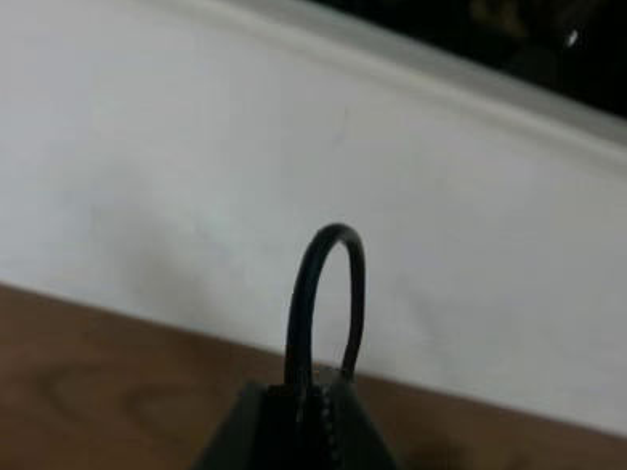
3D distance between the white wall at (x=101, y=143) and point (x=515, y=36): 57.5 inches.
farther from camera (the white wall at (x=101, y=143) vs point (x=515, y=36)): Point (x=515, y=36).
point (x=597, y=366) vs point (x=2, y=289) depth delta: 3.3 inches.
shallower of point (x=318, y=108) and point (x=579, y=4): Point (x=318, y=108).
